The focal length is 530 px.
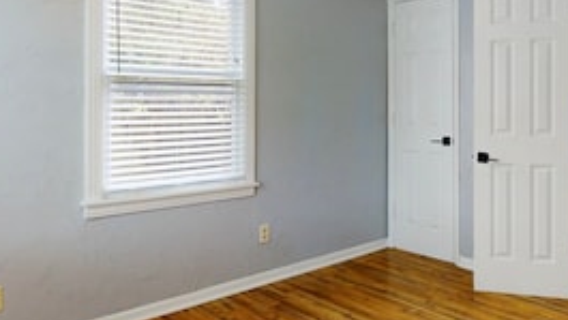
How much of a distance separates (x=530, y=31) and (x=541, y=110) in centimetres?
50

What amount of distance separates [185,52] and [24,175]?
1.01m

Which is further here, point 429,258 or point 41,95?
point 429,258

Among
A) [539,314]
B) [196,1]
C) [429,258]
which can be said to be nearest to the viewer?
[539,314]

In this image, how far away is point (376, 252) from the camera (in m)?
4.27

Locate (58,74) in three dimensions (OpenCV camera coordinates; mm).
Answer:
(-1066, -453, 2984)

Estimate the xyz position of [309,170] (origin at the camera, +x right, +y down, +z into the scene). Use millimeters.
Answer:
(226, 66, 3909)

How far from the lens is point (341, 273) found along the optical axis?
3.84m

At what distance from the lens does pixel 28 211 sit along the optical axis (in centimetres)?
299

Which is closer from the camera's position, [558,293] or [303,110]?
[558,293]

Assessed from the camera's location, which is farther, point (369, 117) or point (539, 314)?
point (369, 117)

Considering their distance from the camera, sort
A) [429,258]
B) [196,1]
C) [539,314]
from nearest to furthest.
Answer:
[539,314] < [196,1] < [429,258]

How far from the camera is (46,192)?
3.02 m

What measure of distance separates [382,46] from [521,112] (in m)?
1.49

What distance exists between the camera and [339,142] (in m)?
4.04

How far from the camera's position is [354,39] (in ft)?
13.2

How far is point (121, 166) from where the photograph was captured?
321 centimetres

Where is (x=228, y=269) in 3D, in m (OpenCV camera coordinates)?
(-0.29, 0.67, 3.61)

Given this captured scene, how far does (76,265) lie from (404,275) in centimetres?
196

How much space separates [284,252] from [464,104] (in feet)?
5.43

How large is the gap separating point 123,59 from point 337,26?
1.54 metres

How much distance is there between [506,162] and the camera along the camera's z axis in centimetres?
312

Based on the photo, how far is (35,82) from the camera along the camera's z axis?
2.93m
